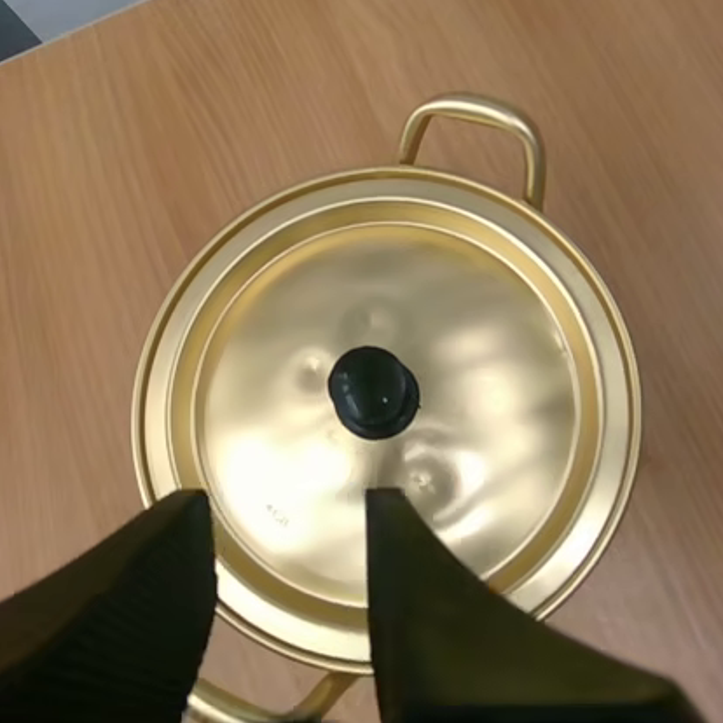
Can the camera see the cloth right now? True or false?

false

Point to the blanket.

no blanket in view

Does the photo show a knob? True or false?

true

